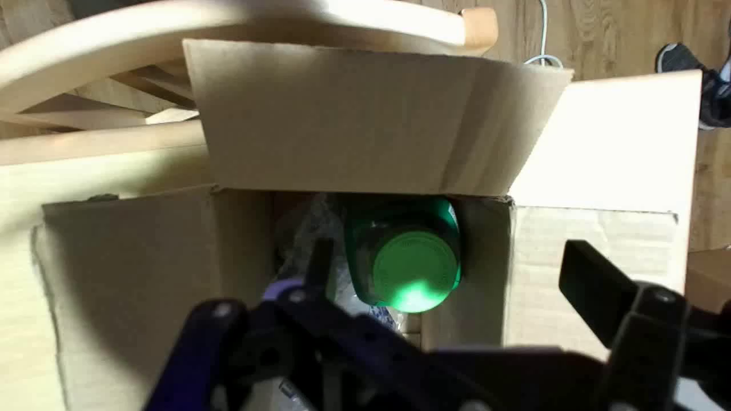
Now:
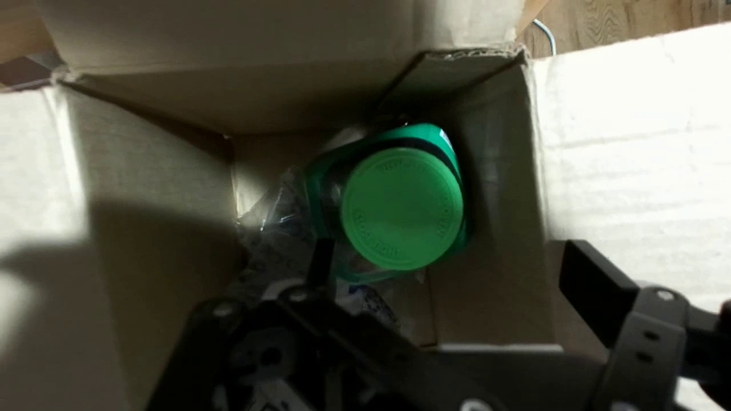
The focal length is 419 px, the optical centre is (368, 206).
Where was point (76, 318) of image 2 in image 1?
[119, 344]
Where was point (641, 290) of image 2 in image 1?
on the gripper
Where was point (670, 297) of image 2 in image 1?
on the gripper
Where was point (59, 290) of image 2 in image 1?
[107, 327]
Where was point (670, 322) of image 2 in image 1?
on the gripper
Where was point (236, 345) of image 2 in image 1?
on the gripper
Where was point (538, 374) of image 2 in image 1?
on the gripper
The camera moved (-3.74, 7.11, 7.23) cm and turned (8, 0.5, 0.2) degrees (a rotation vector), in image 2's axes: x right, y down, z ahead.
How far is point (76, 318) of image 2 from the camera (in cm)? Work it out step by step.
Match in image 1: (119, 344)
Lens distortion: small
Without the rotation = (119, 344) rotated by (-8, -0.5, -0.2) degrees = (100, 414)
Disparity in y = 414 - 318 = 96 px
Pixels from centre = 414 - 206 = 208 px
Depth = (focal length * move down - pixels from centre * move ahead) / disparity = (419 * 7.11 - 208 * 7.23) / 96 = (2979.09 - 1503.84) / 96 = 1475.25 / 96 = 15.4 cm
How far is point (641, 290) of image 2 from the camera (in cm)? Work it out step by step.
Match in image 1: it moves with the camera, so can't triangulate
Depth by eye ≈ 12.1 cm
